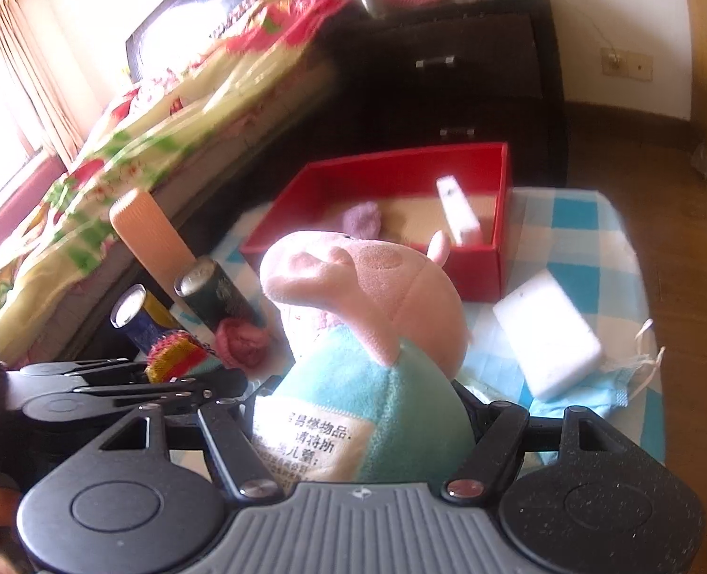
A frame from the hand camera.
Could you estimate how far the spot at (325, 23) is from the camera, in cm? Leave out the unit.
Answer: 68.5
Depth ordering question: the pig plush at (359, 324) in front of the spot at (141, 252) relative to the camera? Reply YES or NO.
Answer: YES
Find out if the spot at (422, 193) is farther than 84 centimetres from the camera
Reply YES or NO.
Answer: NO
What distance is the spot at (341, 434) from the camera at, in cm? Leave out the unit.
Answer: 7.7
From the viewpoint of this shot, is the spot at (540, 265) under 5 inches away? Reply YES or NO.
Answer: NO
